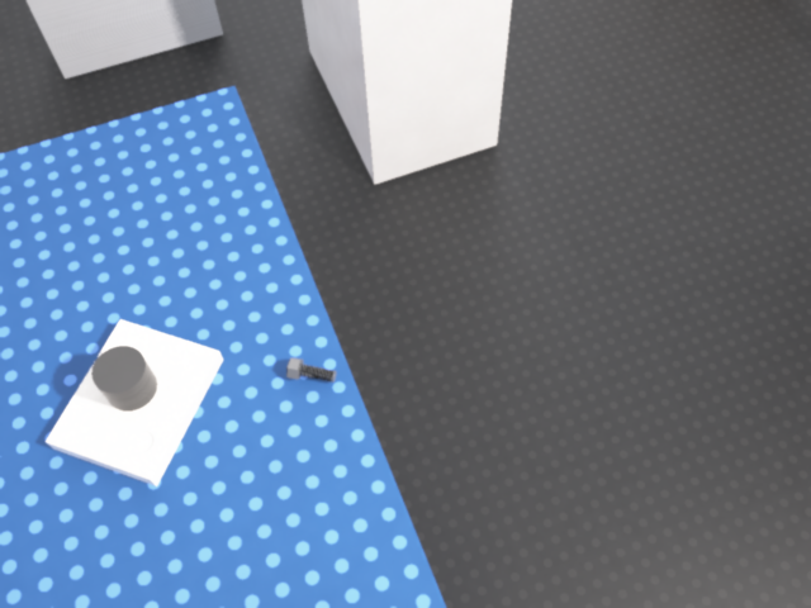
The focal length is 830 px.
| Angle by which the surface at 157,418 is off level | 0 degrees |
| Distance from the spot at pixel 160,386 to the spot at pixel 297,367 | 10.7 cm |
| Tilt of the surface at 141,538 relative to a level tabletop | 0 degrees |
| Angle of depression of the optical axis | 59 degrees |
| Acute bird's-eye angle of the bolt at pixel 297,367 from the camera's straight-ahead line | 74 degrees |
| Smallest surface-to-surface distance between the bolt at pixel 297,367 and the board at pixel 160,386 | 5.7 cm |
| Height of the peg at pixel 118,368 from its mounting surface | 3.4 cm |
